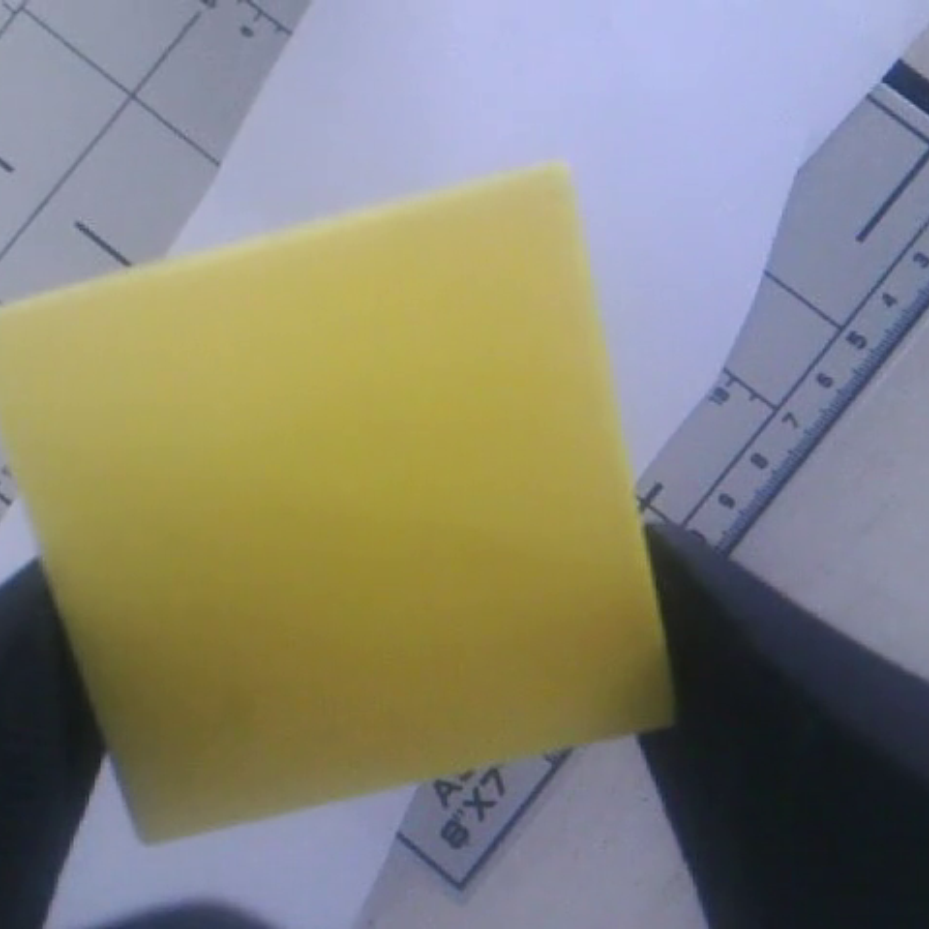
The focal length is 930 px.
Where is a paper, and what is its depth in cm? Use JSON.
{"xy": [320, 459], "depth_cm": 10.0}
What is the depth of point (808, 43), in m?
0.19
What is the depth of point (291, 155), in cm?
19.4
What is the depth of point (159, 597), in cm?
10.2
